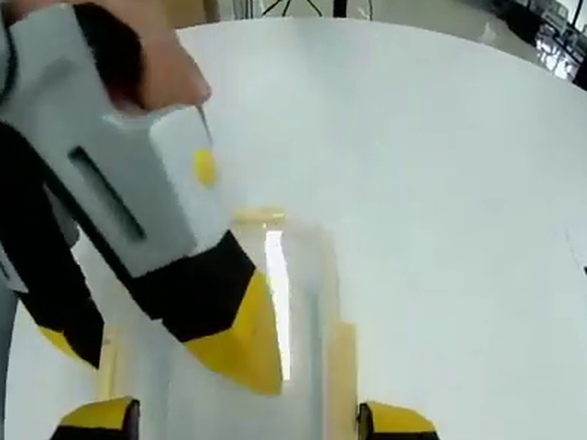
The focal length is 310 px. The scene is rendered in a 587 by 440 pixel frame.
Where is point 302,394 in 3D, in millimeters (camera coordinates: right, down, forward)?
(9, 110, 176)

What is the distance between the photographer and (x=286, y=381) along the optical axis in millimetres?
181

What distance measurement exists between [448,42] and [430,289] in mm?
516

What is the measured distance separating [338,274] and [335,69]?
281 millimetres

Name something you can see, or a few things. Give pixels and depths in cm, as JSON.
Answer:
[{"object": "container lid", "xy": [242, 437], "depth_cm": 15.9}]

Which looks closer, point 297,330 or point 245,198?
point 297,330

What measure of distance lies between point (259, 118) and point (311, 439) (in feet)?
0.947

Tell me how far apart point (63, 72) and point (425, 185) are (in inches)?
11.16

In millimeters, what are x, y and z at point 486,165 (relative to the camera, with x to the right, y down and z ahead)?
(216, -65, 296)

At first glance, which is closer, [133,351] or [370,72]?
[133,351]

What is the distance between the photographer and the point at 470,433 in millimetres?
160

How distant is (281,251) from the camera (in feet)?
0.756

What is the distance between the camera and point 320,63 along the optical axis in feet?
1.252

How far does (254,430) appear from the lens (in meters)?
0.162

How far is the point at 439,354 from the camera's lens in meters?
0.192

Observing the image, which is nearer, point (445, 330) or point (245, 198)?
point (445, 330)

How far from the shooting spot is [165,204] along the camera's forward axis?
0.060 metres

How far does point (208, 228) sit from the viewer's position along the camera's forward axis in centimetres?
6.7
